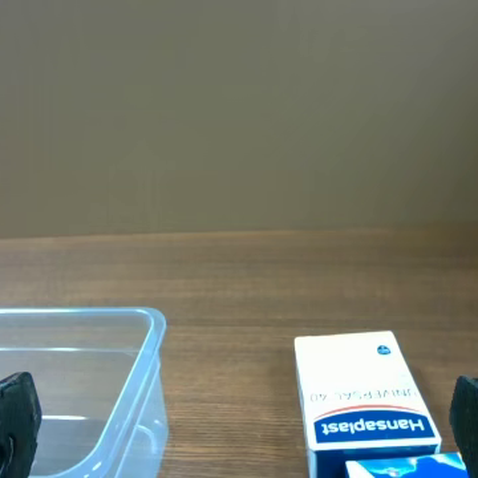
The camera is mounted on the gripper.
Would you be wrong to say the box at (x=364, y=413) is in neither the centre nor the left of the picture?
No
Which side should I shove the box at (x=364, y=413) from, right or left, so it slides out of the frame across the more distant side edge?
Right
